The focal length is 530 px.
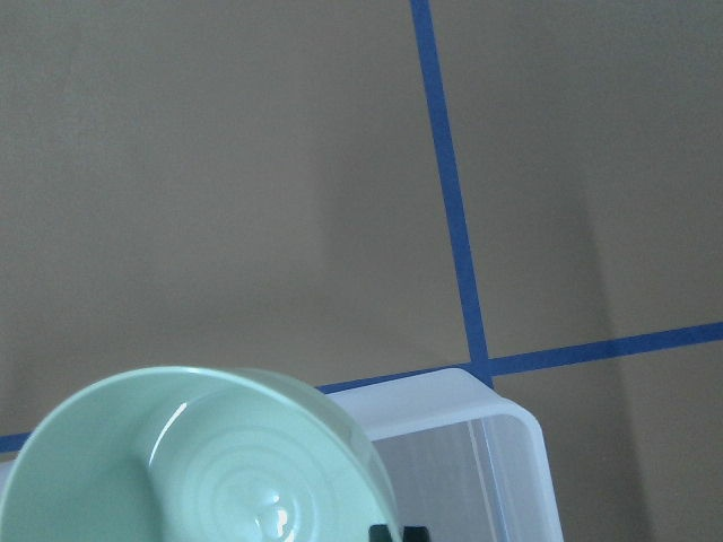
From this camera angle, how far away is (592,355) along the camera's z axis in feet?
0.957

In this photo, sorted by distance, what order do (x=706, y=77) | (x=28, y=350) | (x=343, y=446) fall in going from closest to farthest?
(x=343, y=446), (x=706, y=77), (x=28, y=350)

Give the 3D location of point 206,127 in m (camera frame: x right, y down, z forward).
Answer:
(-0.087, -0.082, 0.294)

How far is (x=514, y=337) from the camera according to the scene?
11.53 inches

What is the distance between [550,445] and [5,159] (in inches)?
13.80

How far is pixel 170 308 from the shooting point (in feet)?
0.985

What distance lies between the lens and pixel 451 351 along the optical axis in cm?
29.5

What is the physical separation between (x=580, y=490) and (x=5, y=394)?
0.337 metres

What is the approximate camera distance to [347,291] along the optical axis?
0.970 feet

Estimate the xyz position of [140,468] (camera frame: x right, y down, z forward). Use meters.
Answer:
(-0.086, 0.075, 0.203)

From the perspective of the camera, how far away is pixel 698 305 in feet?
0.944

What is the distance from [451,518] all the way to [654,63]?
10.80 inches

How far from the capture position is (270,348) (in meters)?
0.299

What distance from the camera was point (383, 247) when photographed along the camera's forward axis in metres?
0.293

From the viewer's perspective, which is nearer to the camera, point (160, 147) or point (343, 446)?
point (343, 446)

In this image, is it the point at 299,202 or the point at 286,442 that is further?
the point at 299,202

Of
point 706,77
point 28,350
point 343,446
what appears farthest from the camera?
point 28,350

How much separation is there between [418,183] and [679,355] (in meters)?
0.173

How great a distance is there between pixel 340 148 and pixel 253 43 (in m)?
0.076

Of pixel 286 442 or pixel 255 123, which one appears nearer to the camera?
pixel 286 442

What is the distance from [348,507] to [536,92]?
230mm

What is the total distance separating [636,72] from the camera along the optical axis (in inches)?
11.14

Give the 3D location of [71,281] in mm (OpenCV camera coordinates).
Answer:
(-167, 4, 302)
